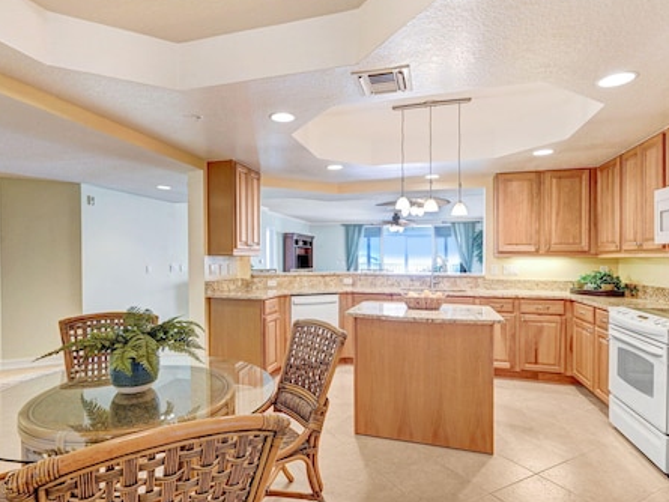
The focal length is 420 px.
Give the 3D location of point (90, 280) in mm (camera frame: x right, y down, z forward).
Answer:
(-3163, 386, 5220)

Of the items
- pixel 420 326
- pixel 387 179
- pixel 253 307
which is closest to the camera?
pixel 420 326

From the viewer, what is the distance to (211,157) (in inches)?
160

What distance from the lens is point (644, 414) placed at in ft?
8.90

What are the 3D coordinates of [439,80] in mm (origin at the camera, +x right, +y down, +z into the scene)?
(560, -916, 2358)

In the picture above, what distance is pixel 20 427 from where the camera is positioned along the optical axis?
4.54 feet

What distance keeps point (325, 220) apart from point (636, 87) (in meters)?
8.55

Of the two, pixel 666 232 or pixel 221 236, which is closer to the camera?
pixel 666 232

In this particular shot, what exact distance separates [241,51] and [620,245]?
3603mm

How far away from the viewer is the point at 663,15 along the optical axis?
1.83 meters

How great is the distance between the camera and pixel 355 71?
2219 mm

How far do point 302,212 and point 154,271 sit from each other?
140 inches

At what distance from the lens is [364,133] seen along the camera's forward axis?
4.44 metres

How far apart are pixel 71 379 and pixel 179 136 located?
2060mm

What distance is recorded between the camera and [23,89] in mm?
2301

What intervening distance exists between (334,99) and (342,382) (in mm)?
2895

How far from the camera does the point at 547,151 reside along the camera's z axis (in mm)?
3885

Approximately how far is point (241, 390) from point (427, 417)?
145 cm

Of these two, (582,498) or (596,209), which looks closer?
(582,498)

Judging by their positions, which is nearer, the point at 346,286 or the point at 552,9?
the point at 552,9

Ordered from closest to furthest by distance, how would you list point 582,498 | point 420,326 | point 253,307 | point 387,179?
point 582,498
point 420,326
point 253,307
point 387,179

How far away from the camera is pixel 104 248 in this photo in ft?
17.9

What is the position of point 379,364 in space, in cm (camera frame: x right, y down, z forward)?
(31, 81, 295)
